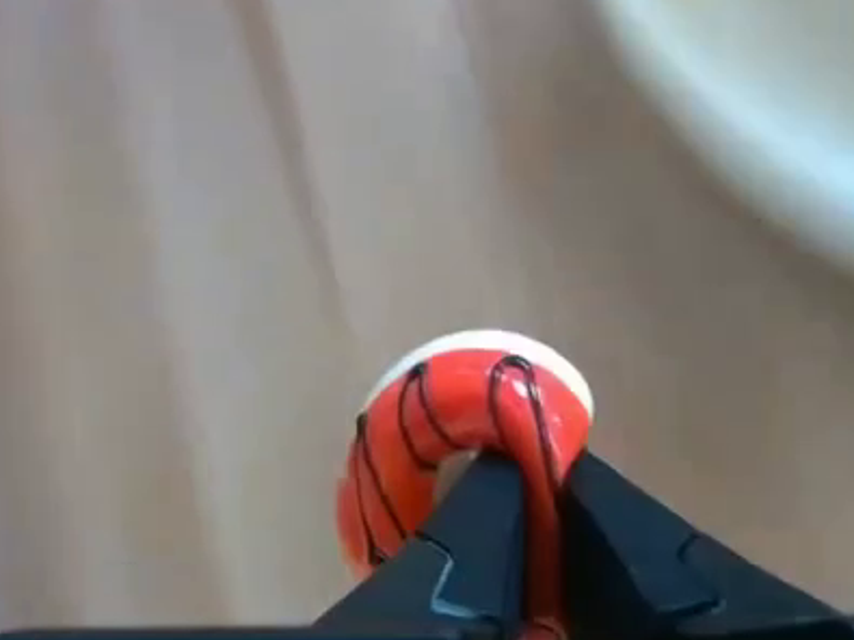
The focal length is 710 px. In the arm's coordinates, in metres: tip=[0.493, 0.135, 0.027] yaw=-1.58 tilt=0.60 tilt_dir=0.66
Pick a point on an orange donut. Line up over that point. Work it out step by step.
Orange donut: at (463, 442)
Going straight down, the gripper lands at: (587, 479)
Error right in the image: about -0.007 m
Error up in the image: about 0.007 m
Image right, in the arm's axes = (cos(yaw), sin(yaw)) = (cos(-1.58), sin(-1.58)) = (-0.009, -1.000)
Image up, in the arm's axes = (-sin(yaw), cos(yaw)) = (1.000, -0.009)
Move = error right * image right + error up * image up = -0.007 * (-0.009, -1.000) + 0.007 * (1.000, -0.009) = (0.007, 0.007) m
Target = tip + move = (0.493, 0.135) + (0.007, 0.007) = (0.500, 0.142) m
Distance to move = sqrt(0.007^2 + 0.007^2) = 0.010 m
Lined up before the move (within 0.02 m)? 0.010 < 0.02, so yes
